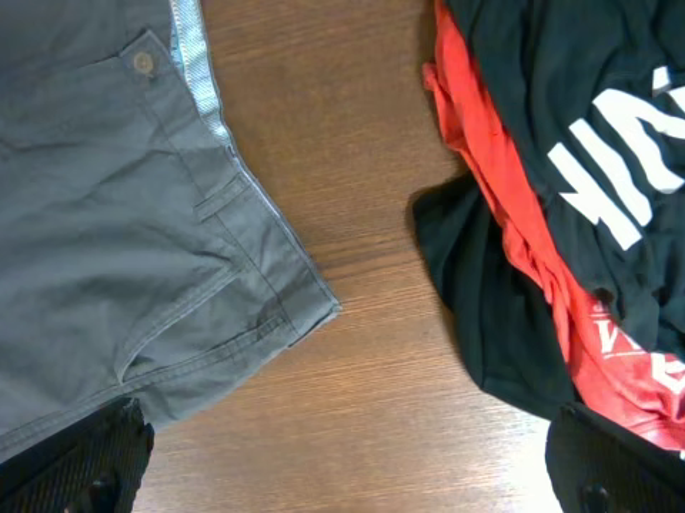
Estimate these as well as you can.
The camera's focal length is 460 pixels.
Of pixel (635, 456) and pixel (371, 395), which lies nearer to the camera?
pixel (635, 456)
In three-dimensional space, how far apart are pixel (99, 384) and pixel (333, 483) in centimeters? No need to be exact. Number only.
20
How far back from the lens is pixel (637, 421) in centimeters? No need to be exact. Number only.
32
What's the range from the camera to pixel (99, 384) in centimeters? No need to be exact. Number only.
36
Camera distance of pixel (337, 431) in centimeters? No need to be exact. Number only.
36
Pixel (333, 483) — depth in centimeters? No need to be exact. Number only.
37
